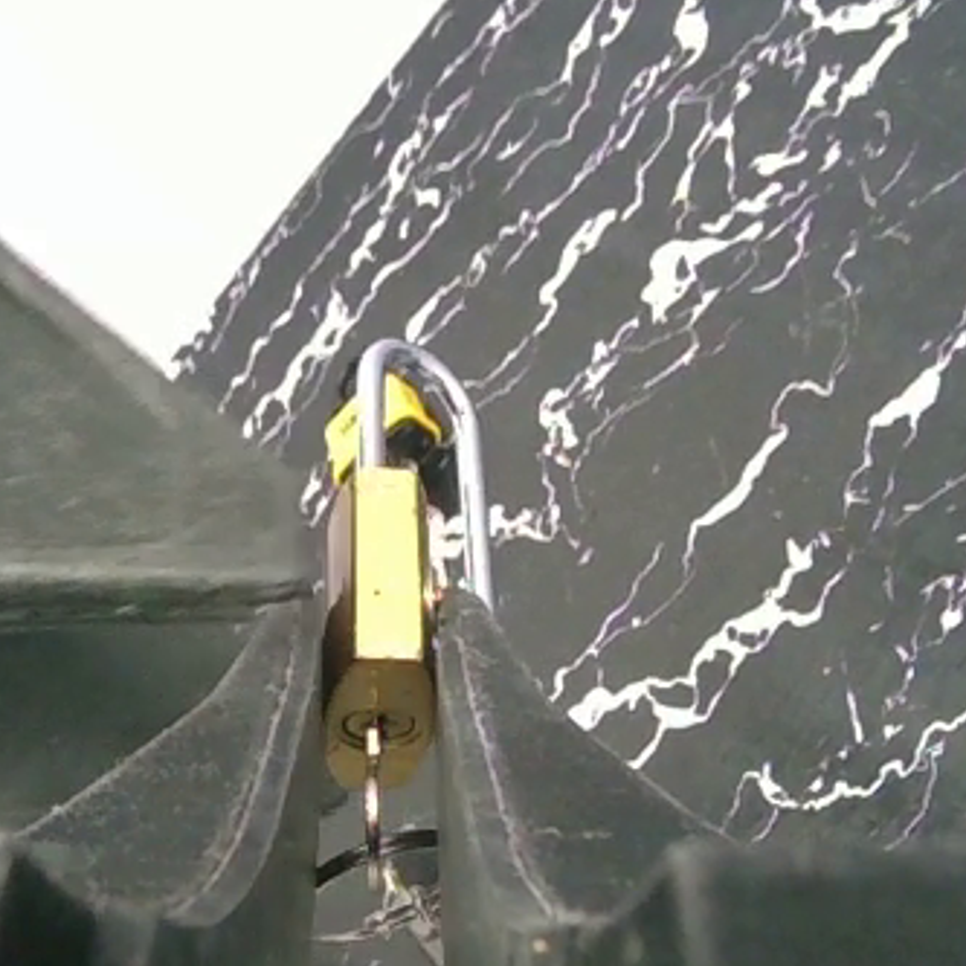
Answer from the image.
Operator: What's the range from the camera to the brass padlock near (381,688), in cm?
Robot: 13.1 centimeters
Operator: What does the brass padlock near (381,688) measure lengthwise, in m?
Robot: 0.036 meters
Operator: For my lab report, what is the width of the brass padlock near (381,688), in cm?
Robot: 1.1 centimeters
